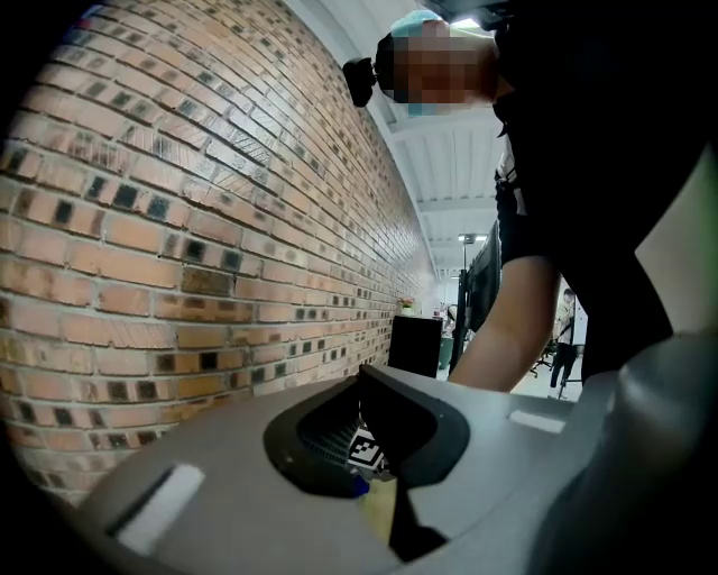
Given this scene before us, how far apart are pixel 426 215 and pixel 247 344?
3455 millimetres

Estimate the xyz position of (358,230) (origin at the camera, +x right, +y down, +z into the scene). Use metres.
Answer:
(-0.003, -0.292, 0.890)

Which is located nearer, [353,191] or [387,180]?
[353,191]

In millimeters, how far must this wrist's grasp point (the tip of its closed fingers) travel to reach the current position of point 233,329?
410

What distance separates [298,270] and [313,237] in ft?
0.456

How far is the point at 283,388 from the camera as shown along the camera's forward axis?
489 millimetres

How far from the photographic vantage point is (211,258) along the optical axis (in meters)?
0.309

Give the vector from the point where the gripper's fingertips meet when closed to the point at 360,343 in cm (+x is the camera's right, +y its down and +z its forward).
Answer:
(0.2, 29.5, 86.6)

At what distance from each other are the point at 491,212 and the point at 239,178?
3.729 m

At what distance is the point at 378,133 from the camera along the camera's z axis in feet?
3.602

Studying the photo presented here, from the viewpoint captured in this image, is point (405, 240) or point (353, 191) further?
point (405, 240)

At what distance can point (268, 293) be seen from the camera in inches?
17.73

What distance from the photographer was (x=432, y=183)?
7.497 feet

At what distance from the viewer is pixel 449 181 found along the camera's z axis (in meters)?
2.168

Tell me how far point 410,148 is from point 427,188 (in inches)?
33.72

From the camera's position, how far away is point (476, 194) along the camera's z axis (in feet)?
7.621

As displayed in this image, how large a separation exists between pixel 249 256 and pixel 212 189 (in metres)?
0.189

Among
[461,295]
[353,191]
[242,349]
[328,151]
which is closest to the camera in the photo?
[242,349]

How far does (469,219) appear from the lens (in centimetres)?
293.5

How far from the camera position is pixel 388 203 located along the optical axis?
4.278 feet

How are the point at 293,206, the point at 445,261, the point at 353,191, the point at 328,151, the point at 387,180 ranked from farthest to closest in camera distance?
the point at 445,261
the point at 387,180
the point at 353,191
the point at 328,151
the point at 293,206

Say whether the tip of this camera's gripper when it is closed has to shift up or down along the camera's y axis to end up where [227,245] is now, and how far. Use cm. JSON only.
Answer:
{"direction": "up", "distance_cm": 14.7}

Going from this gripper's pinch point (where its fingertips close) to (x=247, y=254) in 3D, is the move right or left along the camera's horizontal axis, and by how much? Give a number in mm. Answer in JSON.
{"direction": "left", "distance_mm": 295}

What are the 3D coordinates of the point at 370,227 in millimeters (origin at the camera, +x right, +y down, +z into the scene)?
(73, -356, 1017)

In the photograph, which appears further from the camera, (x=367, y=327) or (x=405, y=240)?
(x=405, y=240)

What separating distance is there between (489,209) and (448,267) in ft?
6.279

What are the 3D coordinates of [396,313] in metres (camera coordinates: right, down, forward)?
(0.372, 0.289, 1.635)
